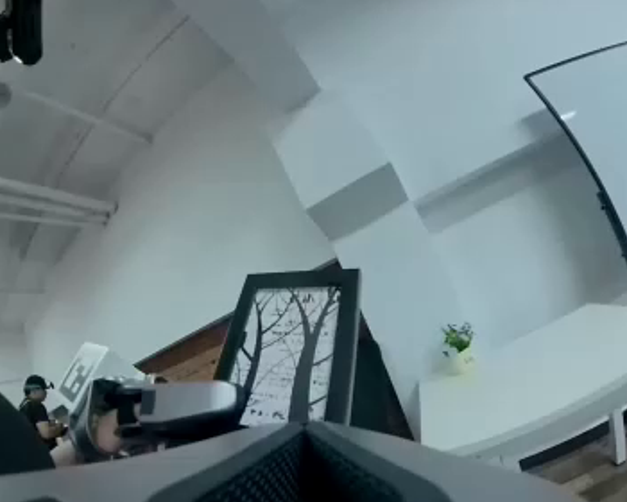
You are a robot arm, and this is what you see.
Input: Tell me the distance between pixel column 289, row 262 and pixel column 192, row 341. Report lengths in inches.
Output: It's about 39 inches.
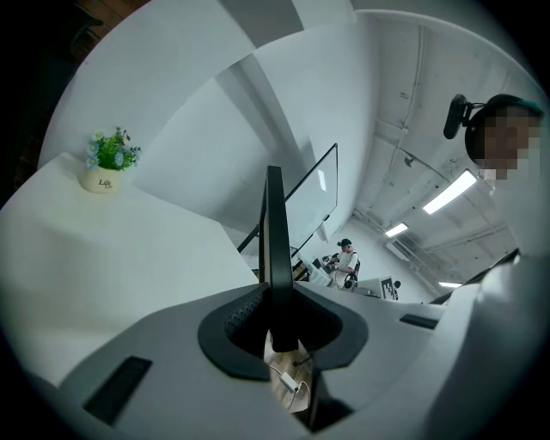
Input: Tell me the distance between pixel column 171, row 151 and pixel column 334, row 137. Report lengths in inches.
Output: It's about 50 inches.
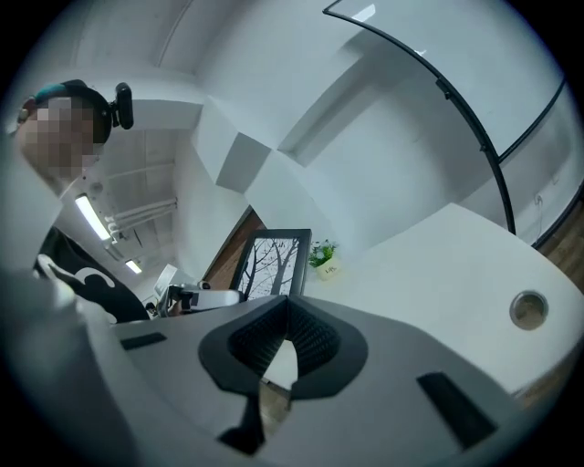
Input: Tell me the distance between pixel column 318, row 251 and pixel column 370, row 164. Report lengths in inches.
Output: It's about 21 inches.
